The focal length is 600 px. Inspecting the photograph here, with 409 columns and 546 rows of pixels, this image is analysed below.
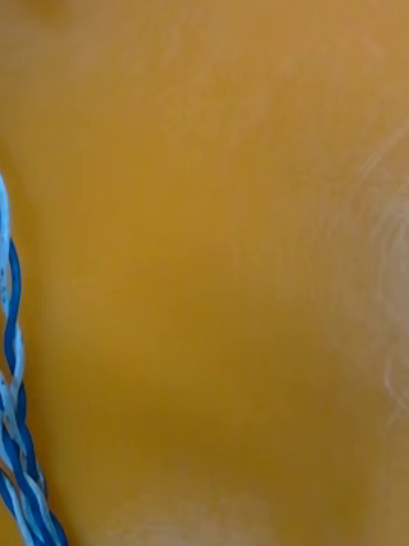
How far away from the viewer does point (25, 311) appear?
7.7cm

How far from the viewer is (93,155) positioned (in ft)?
0.24

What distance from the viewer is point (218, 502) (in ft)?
0.28

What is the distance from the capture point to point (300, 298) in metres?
0.08

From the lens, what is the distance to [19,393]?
7.8 cm

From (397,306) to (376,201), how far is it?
0.047ft

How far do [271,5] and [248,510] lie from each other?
67 mm

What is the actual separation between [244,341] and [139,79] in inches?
1.38

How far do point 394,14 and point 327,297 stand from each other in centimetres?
3.4

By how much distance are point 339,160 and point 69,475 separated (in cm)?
5.6

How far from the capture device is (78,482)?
0.275 ft

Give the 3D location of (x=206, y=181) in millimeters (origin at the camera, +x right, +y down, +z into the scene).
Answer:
(0, -11, 76)

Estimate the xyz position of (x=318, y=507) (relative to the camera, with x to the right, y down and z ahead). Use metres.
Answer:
(0.017, 0.035, 0.088)

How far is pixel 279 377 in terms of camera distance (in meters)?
0.08

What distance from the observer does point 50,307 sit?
78mm

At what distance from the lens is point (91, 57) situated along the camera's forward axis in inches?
2.81

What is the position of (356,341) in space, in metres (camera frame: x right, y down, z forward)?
(0.021, 0.009, 0.082)
